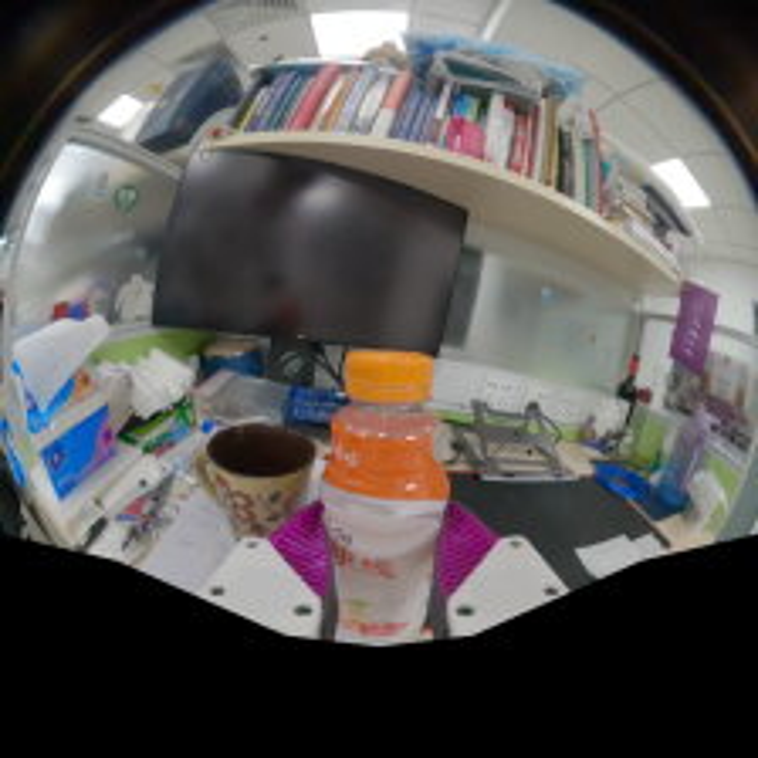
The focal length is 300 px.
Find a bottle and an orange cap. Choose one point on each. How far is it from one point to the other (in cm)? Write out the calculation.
Bottle: pixel (384, 502), depth ≈ 9.8 cm
Orange cap: pixel (390, 377), depth ≈ 10.5 cm
Gap across the image ≈ 4.4 cm
Depth gap = 10.5 - 9.8 = 0.7 cm
Distance = √(gap across the image² + depth gap²) = √(4.4² + 0.7²) = 4.5 cm
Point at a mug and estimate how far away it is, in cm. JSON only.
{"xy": [258, 468], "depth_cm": 25.5}
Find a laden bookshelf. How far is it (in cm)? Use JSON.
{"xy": [441, 137], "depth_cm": 37.6}
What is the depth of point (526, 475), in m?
0.456
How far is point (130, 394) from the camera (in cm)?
27.1
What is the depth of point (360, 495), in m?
0.100
